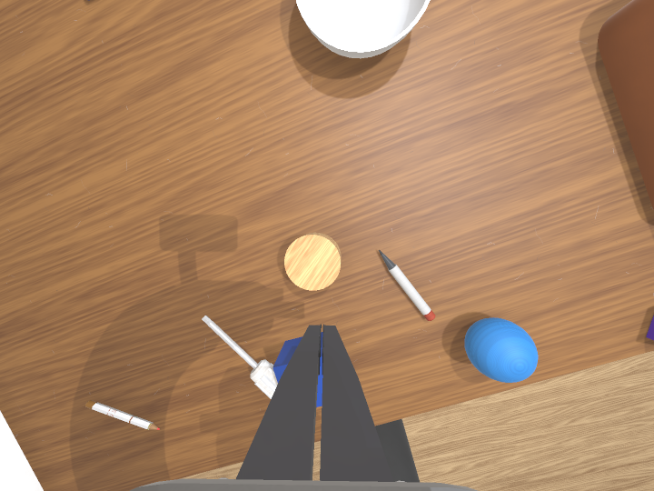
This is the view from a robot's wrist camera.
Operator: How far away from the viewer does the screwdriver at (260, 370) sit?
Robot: 10.2 in
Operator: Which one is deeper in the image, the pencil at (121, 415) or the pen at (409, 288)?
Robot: the pencil
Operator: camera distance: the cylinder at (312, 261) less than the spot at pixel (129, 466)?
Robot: yes
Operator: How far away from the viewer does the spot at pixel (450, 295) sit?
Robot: 10.1 in
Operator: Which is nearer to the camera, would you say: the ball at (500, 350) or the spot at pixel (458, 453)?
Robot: the ball at (500, 350)
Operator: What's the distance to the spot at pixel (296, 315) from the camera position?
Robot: 10.7 in
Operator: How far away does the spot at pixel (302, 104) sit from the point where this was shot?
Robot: 9.6 in
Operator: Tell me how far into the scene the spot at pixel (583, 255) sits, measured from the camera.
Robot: 9.5 in
